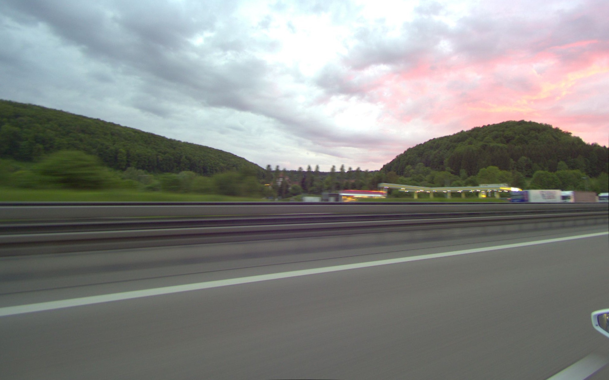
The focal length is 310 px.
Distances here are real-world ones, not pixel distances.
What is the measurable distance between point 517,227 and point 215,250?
45.3 ft

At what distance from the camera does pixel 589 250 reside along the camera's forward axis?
28.9 feet

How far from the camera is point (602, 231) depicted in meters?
13.6

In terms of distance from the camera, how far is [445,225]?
9960 millimetres

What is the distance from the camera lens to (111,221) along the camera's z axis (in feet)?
24.3

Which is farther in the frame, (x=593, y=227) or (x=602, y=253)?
(x=593, y=227)

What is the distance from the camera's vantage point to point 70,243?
16.7 ft

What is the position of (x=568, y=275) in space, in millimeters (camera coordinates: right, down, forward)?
(5017, 1535, 5981)

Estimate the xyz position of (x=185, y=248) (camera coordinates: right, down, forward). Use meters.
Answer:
(-2.97, 1.32, 7.65)

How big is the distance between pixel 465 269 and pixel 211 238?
5093mm

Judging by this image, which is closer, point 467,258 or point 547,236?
point 467,258

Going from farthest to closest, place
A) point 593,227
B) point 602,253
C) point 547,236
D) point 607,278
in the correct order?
point 593,227, point 547,236, point 602,253, point 607,278

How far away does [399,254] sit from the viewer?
7618mm

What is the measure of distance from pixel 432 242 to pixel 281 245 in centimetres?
464

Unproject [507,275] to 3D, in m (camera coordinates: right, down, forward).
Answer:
(3.76, 1.50, 5.86)

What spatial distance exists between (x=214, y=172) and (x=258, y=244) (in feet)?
206

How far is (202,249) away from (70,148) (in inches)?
1935

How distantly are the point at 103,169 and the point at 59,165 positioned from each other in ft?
16.7

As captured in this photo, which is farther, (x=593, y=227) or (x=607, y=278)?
(x=593, y=227)

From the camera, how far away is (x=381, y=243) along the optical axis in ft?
30.1

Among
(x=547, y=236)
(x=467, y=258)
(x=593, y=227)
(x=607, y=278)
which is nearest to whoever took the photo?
(x=607, y=278)

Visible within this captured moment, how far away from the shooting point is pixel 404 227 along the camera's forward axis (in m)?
9.05

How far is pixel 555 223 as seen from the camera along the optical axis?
1651 centimetres
